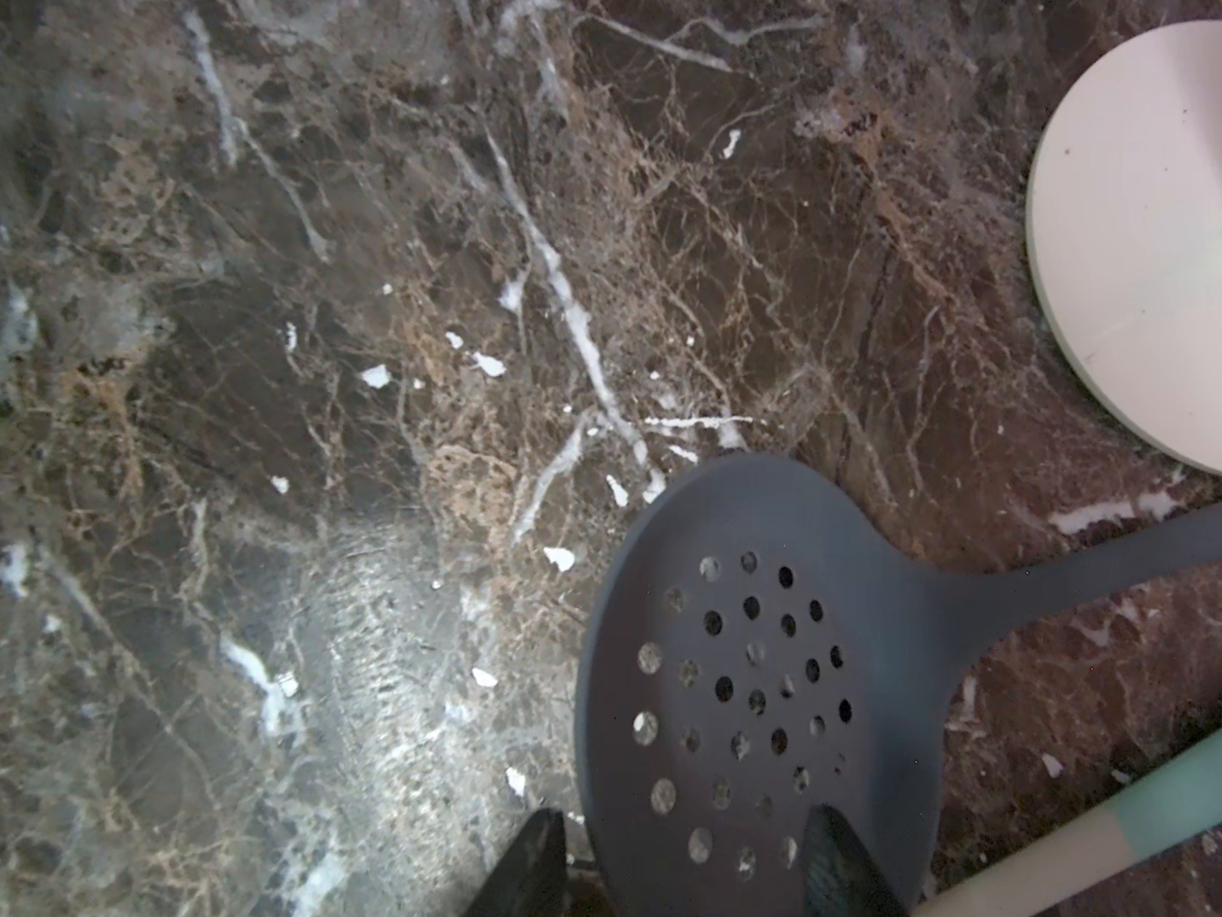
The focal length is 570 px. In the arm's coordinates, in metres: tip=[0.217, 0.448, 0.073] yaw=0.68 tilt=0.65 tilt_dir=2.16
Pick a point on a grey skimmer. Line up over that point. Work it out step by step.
Grey skimmer: at (740, 690)
Spot straight below the gripper: (678, 814)
Error right in the image ≈ 0.013 m
Error up in the image ≈ 0.019 m
Image right, in the arm's axes = (cos(yaw), sin(yaw)) = (cos(0.68), sin(0.68)) = (0.778, 0.629)
Image up, in the arm's axes = (-sin(yaw), cos(yaw)) = (-0.629, 0.778)
Move = error right × image right + error up × image up = 0.013 × (0.778, 0.629) + 0.019 × (-0.629, 0.778) = (-0.002, 0.023) m
Goal = tip + move = (0.217, 0.448) + (-0.002, 0.023) = (0.215, 0.471) m
Distance to move = √((-0.002)² + 0.023²) = 0.023 m
Lined up to begin with (within 0.02 m)? 0.023 ≥ 0.02, so no
